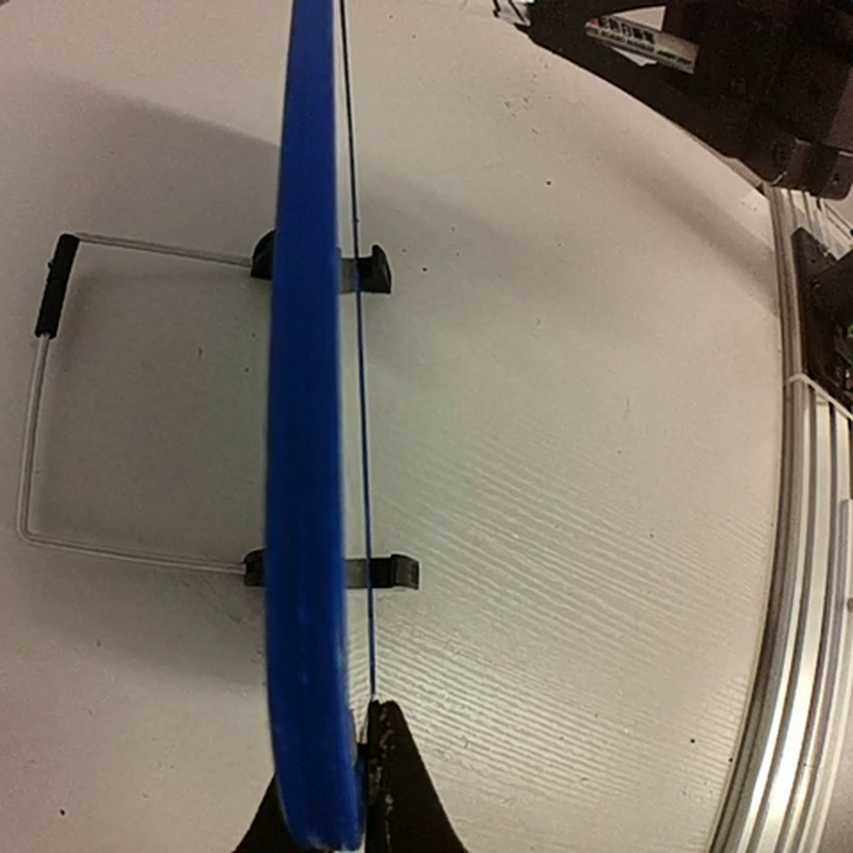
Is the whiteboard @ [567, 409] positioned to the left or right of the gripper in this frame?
Right.
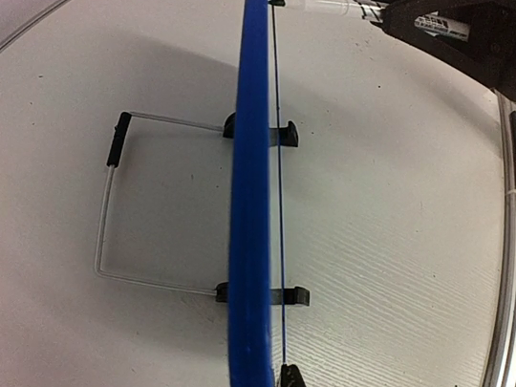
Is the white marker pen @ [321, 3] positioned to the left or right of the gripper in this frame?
Right.
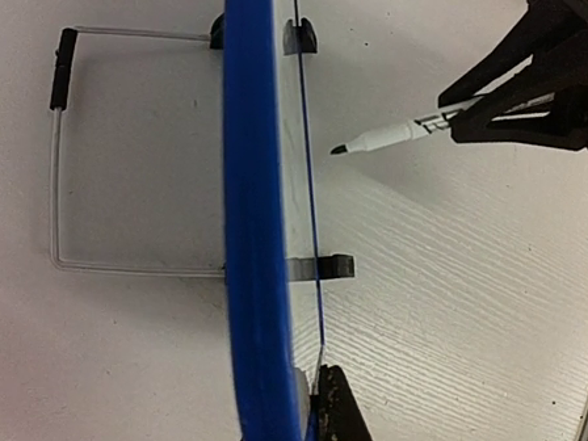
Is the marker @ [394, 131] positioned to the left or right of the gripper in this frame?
Right.
